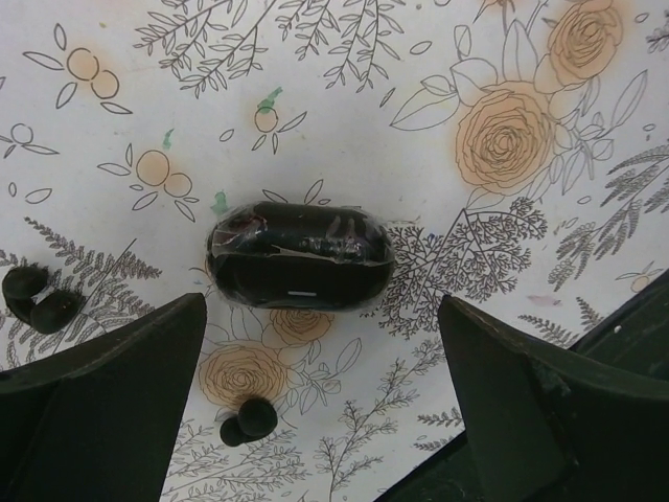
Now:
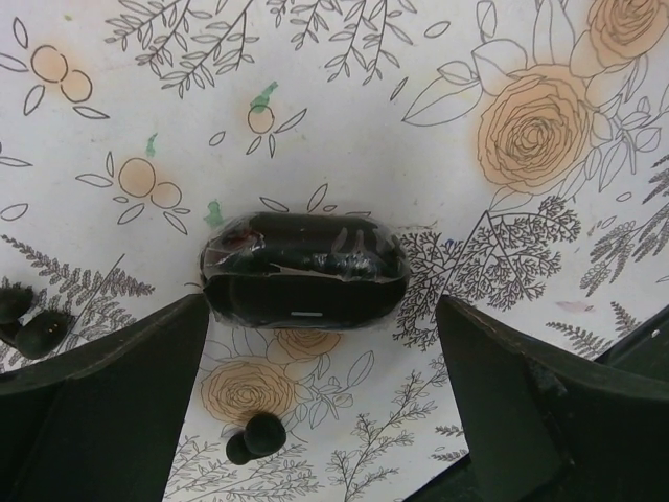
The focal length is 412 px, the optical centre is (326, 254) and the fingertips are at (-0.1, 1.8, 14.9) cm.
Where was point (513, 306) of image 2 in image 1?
[489, 299]
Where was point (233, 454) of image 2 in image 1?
[227, 435]
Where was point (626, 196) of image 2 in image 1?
[586, 199]
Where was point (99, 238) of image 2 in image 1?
[114, 223]
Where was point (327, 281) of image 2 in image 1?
[321, 262]
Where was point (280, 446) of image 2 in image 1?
[271, 430]
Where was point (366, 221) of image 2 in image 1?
[357, 211]
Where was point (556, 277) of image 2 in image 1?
[527, 272]
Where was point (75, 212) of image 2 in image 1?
[94, 198]
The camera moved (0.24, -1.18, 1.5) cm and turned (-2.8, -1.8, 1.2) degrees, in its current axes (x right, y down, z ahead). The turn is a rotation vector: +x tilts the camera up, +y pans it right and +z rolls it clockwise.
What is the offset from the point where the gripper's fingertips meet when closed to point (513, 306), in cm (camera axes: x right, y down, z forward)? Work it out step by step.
Same point in image 1: (489, 299)
Lens distortion: small
Corrected for the turn = (489, 299) rotated by (2.8, 1.8, -1.2) degrees = (504, 276)
Shift in y = 276 - 306 = -30 px
Pixels from centre = 276 - 254 = 22 px
Depth = (focal length × move down - pixels from centre × move ahead) / shift = (412 × (-1.18) - 22 × 1.5) / (-30) = (-486.16 - 33) / (-30) = -519.16 / (-30) = 17.3 cm
Right of the camera = (x - centre x) × depth / focal length = (513 - 326) × 17.3 / 412 = 7.9 cm
Down from the camera = (y - centre y) × depth / focal length = (306 - 254) × 17.3 / 412 = 2.2 cm
From the fingertips = (right, down, depth) - fingertips = (7.9, 2.2, 17.3) - (-0.1, 1.8, 14.9) = (8.0, 0.4, 2.4) cm
Between the fingers? no
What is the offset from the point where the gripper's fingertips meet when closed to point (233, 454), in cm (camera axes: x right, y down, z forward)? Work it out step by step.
Same point in image 1: (227, 435)
Lens distortion: small
Corrected for the turn = (227, 435) rotated by (2.8, 1.8, -1.2) degrees = (246, 412)
Shift in y = 412 - 454 = -42 px
Pixels from centre = 412 - 254 = 158 px
Depth = (focal length × move down - pixels from centre × move ahead) / shift = (412 × (-1.18) - 158 × 1.5) / (-42) = (-486.16 - 237) / (-42) = -723.16 / (-42) = 17.2 cm
Right of the camera = (x - centre x) × depth / focal length = (233 - 326) × 17.2 / 412 = -3.9 cm
Down from the camera = (y - centre y) × depth / focal length = (454 - 254) × 17.2 / 412 = 8.3 cm
From the fingertips = (right, down, depth) - fingertips = (-3.9, 8.3, 17.2) - (-0.1, 1.8, 14.9) = (-3.8, 6.5, 2.3) cm
Between the fingers? no
